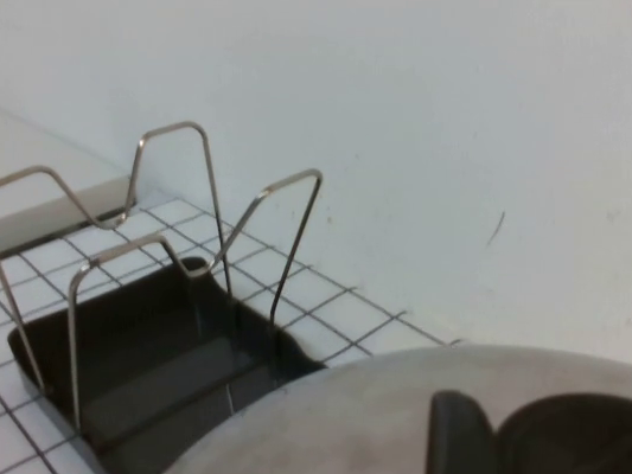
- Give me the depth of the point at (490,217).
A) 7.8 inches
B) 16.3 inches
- B
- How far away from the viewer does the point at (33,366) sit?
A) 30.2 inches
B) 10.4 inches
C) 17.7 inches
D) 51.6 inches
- C
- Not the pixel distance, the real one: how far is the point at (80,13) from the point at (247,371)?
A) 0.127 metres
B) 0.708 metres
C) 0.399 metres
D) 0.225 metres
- C
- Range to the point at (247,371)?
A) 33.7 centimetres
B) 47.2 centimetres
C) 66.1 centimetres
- B
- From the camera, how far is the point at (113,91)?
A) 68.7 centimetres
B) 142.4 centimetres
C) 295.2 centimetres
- A
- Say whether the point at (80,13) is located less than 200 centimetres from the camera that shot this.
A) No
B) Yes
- B
